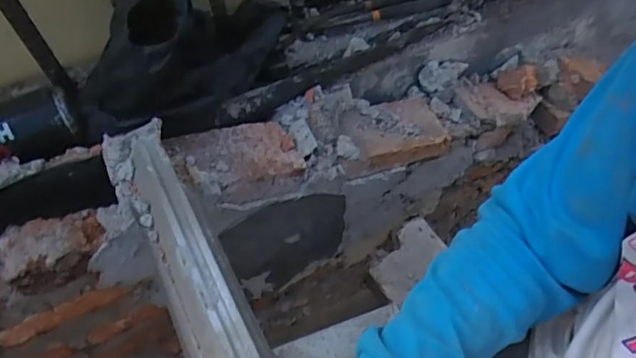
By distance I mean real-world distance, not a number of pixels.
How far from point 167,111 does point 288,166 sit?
0.14 m

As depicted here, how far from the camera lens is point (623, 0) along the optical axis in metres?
0.90

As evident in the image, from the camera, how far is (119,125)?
54.7cm

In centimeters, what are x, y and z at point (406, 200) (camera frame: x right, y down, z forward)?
(13.7, 3.4, 76.0)

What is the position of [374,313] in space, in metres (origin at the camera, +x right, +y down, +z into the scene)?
(0.053, 0.124, 0.446)

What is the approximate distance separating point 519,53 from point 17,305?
0.82 meters

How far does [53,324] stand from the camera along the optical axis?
1.854ft

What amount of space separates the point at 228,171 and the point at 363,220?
26.7 centimetres

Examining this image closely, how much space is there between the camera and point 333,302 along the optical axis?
895 mm

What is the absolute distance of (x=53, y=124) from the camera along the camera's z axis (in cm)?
54.0

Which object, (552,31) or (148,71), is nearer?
(148,71)

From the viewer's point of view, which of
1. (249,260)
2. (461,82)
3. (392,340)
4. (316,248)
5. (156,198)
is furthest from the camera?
(461,82)

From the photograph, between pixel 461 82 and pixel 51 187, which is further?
pixel 461 82

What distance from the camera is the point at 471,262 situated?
0.38 metres

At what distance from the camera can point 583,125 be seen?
34.0 centimetres

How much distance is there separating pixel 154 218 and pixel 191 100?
150mm

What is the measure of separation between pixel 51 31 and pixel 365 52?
0.42 m

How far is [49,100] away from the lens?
535mm

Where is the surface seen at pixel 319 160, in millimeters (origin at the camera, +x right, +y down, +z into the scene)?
(2, -22, 610)

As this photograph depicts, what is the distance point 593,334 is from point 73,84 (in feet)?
2.05

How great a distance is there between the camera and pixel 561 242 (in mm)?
362

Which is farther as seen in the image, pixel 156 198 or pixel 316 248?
pixel 316 248

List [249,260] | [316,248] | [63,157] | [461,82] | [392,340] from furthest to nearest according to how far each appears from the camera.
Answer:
[461,82]
[316,248]
[249,260]
[63,157]
[392,340]
